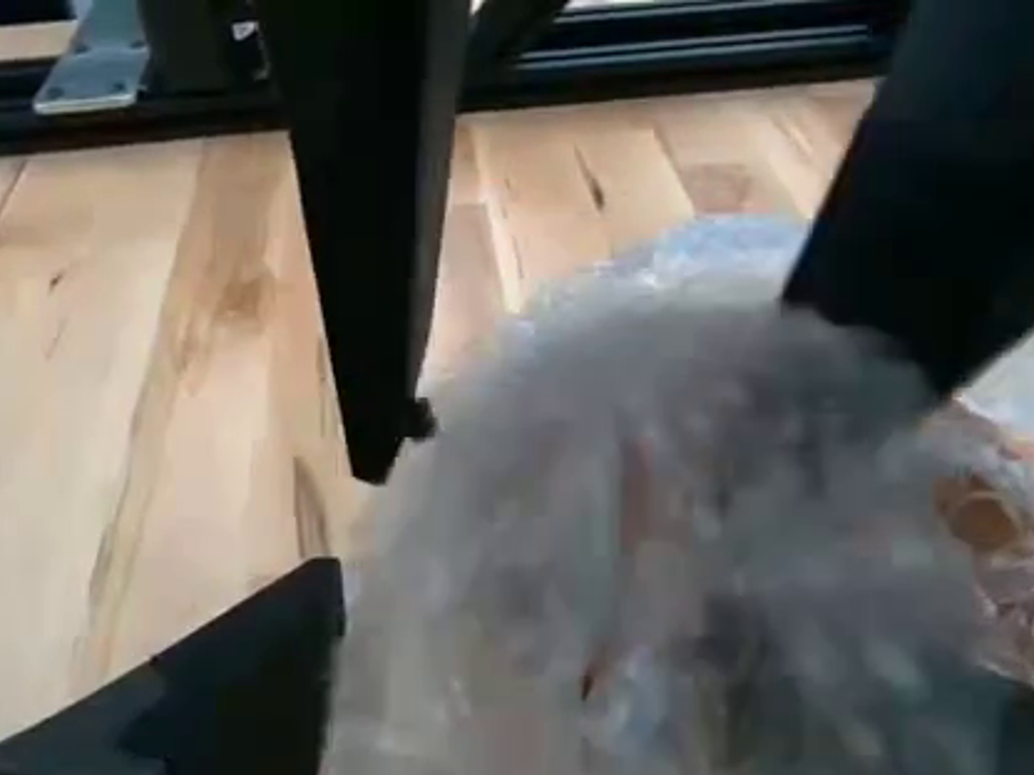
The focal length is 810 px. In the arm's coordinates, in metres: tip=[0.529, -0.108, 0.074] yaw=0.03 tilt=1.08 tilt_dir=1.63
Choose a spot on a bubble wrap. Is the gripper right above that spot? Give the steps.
Bubble wrap: pixel (704, 500)
Going straight down, the gripper lands at: (536, 596)
Error right in the image ~ 0.017 m
Error up in the image ~ -0.007 m (measured parallel to the ground, though from here the point appears above the landing spot)
Image right, in the arm's axes = (cos(yaw), sin(yaw)) = (cos(0.03), sin(0.03)) = (1.000, 0.030)
Image up, in the arm's axes = (-sin(yaw), cos(yaw)) = (-0.030, 1.000)
Move = error right * image right + error up * image up = 0.017 * (1.000, 0.030) + (-0.007) * (-0.030, 1.000) = (0.017, -0.006) m
New position = tip + move = (0.529, -0.108) + (0.017, -0.006) = (0.546, -0.114) m
Distance to move = sqrt(0.017**2 + (-0.006)**2) = 0.018 m
Lined up (within 0.02 m)? 0.018 < 0.02, so yes
